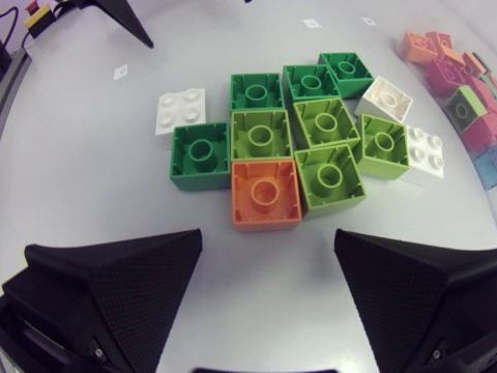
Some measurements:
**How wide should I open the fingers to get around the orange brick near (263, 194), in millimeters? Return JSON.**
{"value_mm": 32}

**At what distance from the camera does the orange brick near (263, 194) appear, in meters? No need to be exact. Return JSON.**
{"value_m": 0.12}

